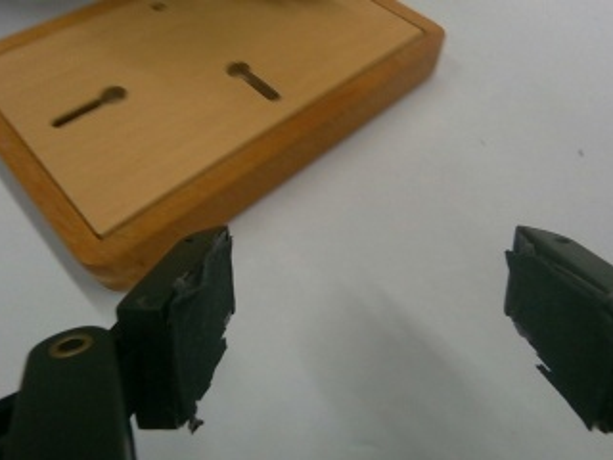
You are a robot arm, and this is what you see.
Q: what depth is the surface at (43, 192) at
No need to be exact.
A: About 136 millimeters
Q: In terms of depth, which comes first from the camera: the surface at (326, 29) or the surface at (454, 426)?
A: The surface at (454, 426)
Q: Along the viewing direction, how far away is the surface at (288, 280)? No need to be exact.
A: About 144 millimeters
Q: How far away from the viewer does the surface at (340, 171) sit? No need to be exact.
A: About 168 millimeters
Q: How far does the surface at (234, 135) lie from the point of view of this shot? No need to be exact.
A: About 148 millimeters
Q: Estimate, in the real 3D scene, the distance from the surface at (326, 29) to the surface at (340, 171). No need to be exact.
A: About 65 millimeters
Q: Compute the depth of the surface at (146, 102) in camera coordinates. No need to be exact.
A: About 157 millimeters
